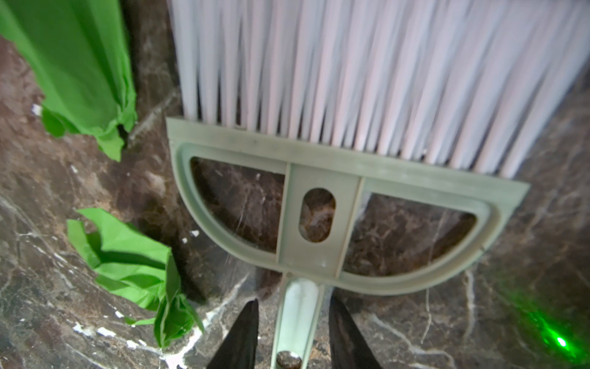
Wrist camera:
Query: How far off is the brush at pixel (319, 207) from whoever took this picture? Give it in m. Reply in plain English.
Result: Its depth is about 0.079 m.
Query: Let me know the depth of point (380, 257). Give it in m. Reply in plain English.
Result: Somewhere near 0.081 m.
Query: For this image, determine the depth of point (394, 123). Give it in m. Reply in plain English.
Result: I'd estimate 0.063 m.
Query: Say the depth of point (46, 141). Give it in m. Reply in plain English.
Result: I'd estimate 0.092 m.
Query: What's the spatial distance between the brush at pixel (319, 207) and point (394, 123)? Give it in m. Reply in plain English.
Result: Just about 0.036 m.
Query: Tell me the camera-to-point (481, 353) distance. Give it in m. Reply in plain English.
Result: Estimated at 0.089 m.
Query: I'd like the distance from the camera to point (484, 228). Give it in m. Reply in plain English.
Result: Estimated at 0.069 m.
